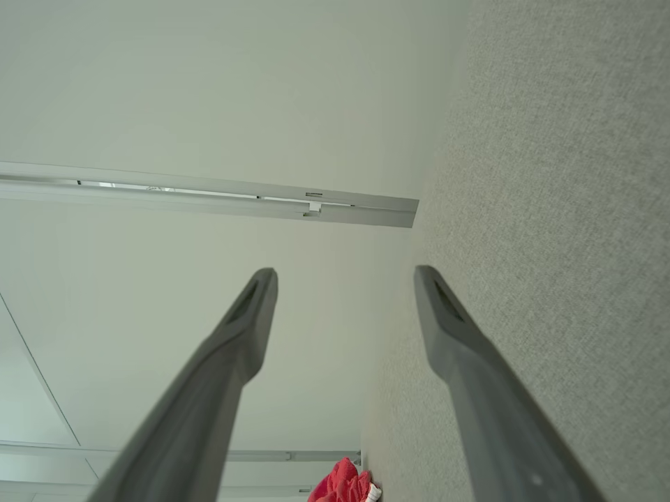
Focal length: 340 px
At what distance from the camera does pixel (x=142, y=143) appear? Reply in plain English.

66.5 cm, roughly.

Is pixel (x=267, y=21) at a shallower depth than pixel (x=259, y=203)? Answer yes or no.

yes

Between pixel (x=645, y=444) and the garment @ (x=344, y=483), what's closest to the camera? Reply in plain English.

pixel (x=645, y=444)

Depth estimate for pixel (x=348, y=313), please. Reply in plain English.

Maybe 92.4 cm.

